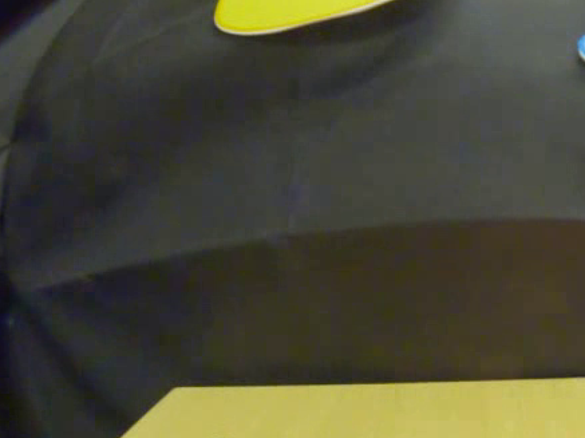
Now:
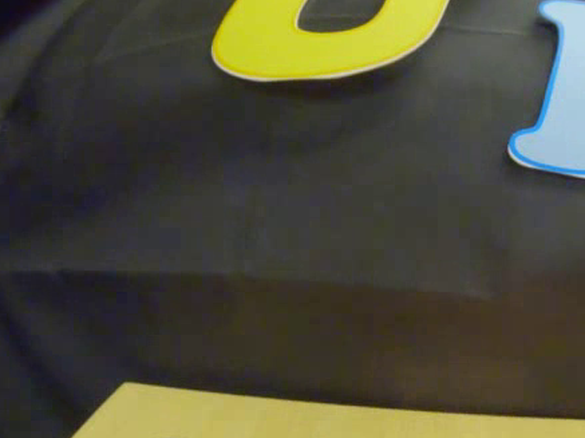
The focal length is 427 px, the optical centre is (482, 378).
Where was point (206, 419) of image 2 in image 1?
[264, 416]
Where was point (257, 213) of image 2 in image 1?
[296, 164]
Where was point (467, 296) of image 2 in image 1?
[571, 225]
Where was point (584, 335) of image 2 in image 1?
out of view
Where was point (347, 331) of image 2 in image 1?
[428, 287]
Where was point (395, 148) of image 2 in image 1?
[445, 68]
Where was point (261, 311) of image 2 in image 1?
[318, 277]
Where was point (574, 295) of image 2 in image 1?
out of view
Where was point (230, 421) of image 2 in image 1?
[293, 414]
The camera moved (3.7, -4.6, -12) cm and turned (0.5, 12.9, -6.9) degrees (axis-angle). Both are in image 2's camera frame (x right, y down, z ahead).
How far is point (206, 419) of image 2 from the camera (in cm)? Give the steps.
Match in image 1: (264, 416)
Lens distortion: too large to triangulate
Depth by eye ≈ 45.4 cm
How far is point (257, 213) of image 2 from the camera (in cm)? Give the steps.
Match in image 1: (296, 164)
Lens distortion: too large to triangulate
Depth by eye ≈ 43.8 cm
